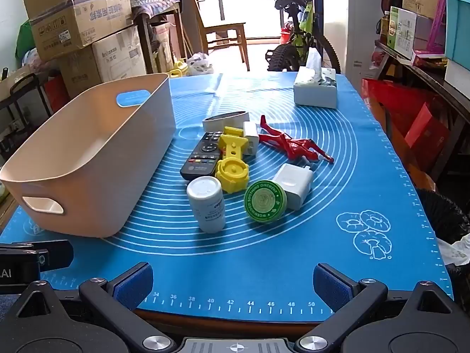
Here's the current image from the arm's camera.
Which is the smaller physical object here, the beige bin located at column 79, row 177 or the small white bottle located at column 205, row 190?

the small white bottle

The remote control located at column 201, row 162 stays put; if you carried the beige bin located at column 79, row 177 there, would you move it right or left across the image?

right

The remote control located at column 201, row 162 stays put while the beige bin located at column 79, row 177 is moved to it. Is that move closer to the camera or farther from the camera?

farther

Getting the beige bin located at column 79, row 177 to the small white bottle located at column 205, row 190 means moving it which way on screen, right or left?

right

